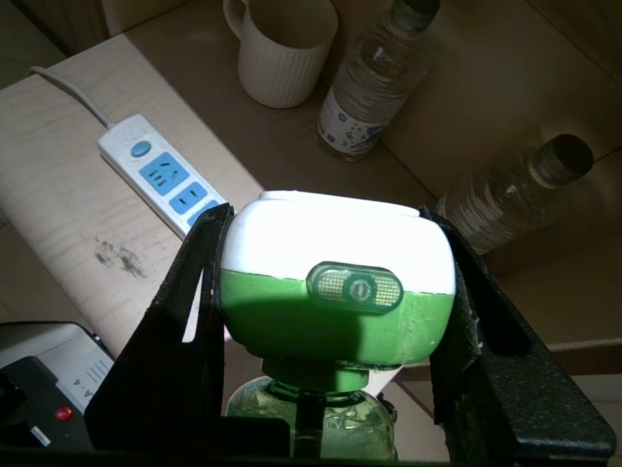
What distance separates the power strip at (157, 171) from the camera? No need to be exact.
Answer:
about 385 millimetres
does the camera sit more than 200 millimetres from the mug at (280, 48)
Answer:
yep
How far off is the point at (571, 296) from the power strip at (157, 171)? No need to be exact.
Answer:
about 349 millimetres
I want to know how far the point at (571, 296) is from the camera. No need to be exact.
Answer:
about 290 millimetres
